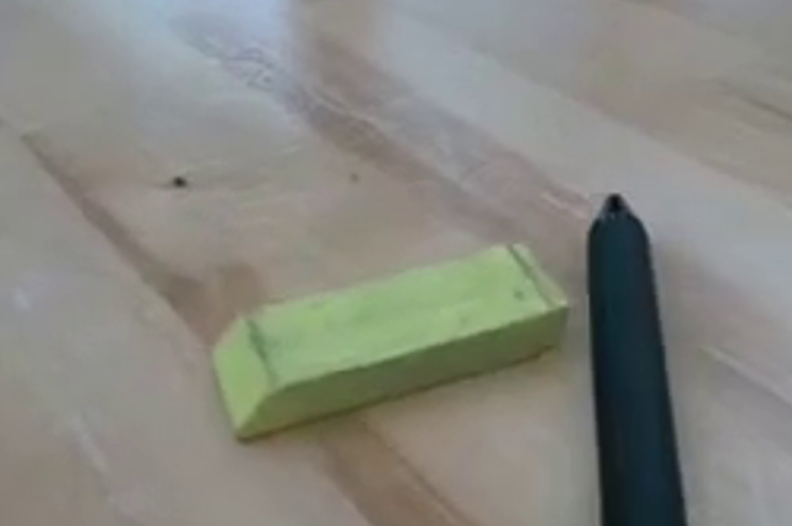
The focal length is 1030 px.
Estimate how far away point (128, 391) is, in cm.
14.4
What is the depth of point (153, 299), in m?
0.160
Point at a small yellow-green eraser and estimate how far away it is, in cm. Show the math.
Location: (337, 350)
Edge pixels: (219, 383), (554, 288)
Size in pixels = √((554 - 219)² + (383 - 288)²) = 348 px
Actual size ≈ 5.0 cm
Depth = focal length · actual size / size in pixels = 1030 · 5.0 / 348 = 14.8 cm
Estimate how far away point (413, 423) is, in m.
0.139
